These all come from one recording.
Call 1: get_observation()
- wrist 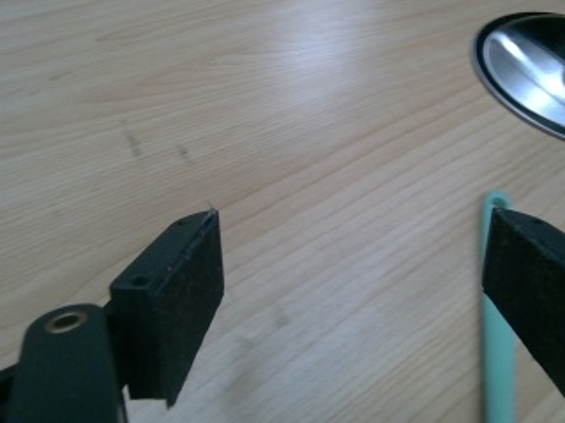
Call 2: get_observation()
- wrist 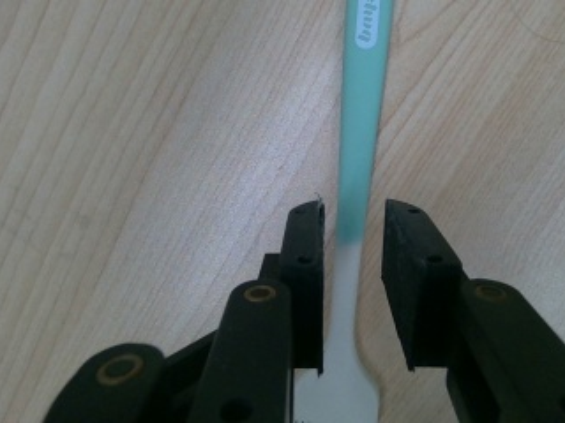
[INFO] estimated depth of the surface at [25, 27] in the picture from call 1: 26.3 cm
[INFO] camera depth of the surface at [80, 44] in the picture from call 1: 25.4 cm
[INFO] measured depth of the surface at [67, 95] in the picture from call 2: 15.3 cm
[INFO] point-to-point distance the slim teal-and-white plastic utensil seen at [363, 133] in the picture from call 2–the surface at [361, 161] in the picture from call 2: 1.0 cm
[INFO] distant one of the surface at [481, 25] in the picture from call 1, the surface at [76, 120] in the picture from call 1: The surface at [481, 25] in the picture from call 1
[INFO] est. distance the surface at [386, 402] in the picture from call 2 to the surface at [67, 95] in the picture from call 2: 16.8 cm
